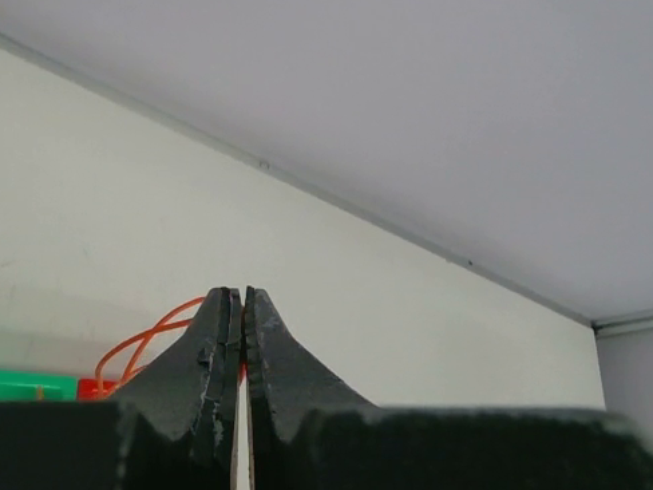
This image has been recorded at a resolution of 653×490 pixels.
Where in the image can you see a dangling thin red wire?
[145,338]

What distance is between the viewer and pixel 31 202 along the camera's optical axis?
19.85 inches

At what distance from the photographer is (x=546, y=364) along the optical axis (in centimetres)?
97.3

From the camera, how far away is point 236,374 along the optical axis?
9.2cm

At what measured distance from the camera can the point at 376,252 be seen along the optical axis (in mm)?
793

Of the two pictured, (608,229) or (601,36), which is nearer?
(601,36)

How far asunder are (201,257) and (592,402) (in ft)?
2.454

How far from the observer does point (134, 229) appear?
0.566 meters

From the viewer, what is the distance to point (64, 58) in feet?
1.863

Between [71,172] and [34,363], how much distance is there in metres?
0.187

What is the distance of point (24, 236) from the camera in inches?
19.37

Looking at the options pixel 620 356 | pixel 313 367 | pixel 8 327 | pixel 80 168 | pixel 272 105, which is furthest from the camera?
pixel 620 356

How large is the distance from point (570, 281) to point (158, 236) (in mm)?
694

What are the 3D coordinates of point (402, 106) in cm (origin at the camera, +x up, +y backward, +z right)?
(14.5, -62.0, 7.7)

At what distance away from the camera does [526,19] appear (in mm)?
511

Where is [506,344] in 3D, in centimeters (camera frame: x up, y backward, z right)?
(-14.9, -91.9, 26.6)

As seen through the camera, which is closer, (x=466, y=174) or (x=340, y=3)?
(x=340, y=3)

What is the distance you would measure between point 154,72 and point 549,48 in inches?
14.96
